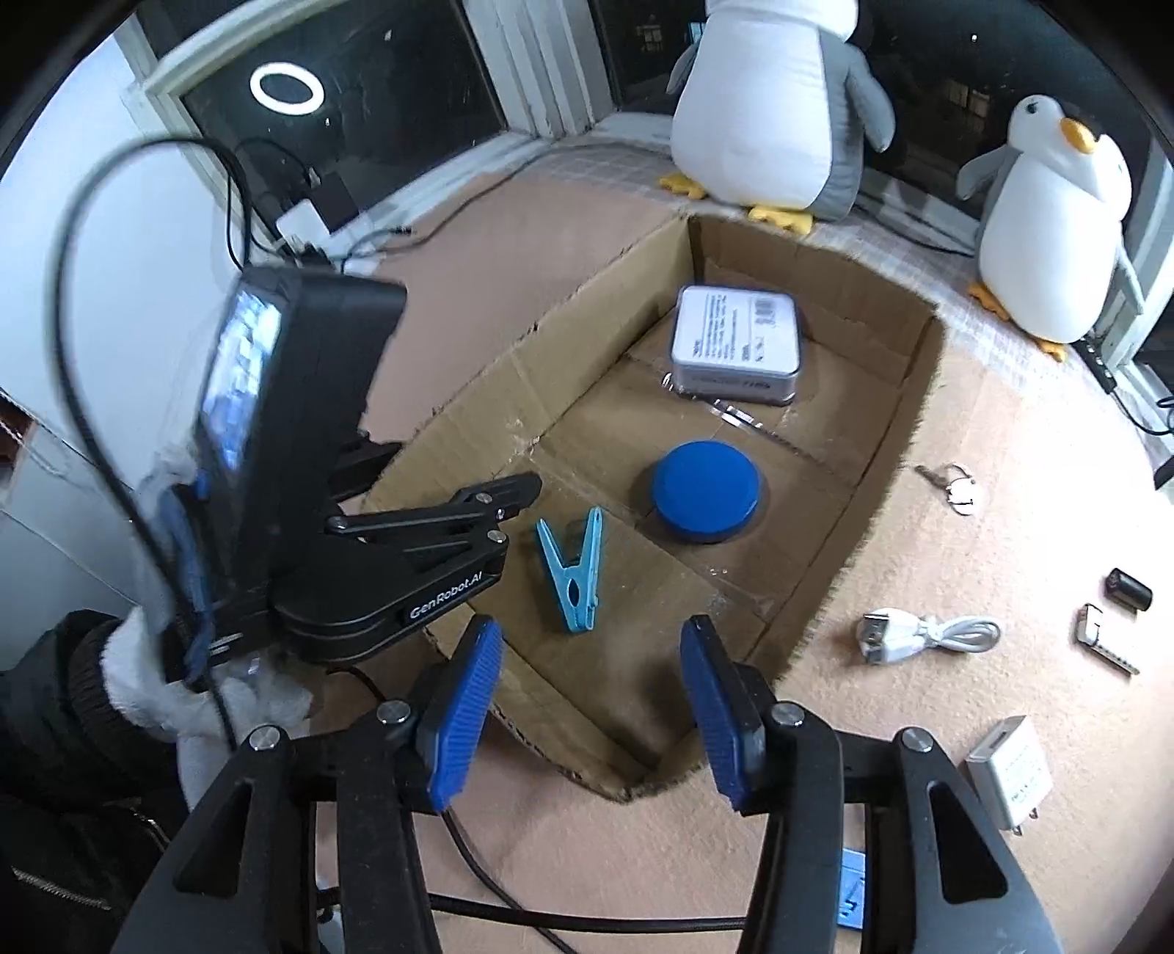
### Please report the distance between the lens and the light blue clip.
A. 9 centimeters
B. 13 centimeters
C. 19 centimeters
D. 28 centimeters
C

### Is the blue oval gadget seen at column 703, row 485's width under 2.2 centimeters?
A. No
B. Yes
A

### Please report the distance between the lens and the blue oval gadget seen at column 703, row 485.
A. 43 centimeters
B. 20 centimeters
B

